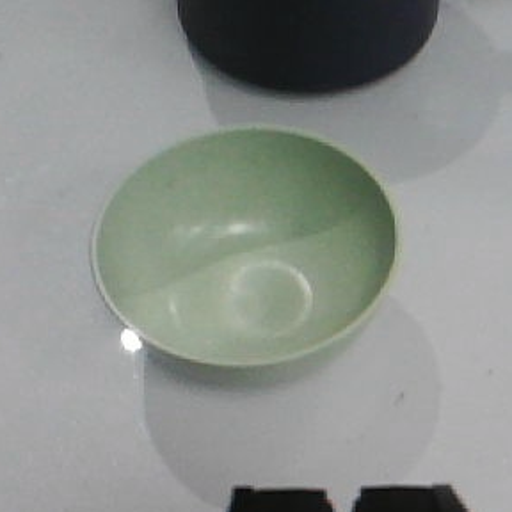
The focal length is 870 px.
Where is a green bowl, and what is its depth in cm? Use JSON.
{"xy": [244, 249], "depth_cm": 45.6}
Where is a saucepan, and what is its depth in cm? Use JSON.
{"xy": [299, 0], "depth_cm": 45.4}
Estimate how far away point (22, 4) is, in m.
0.557
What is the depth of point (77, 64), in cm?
52.7
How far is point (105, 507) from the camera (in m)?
0.376
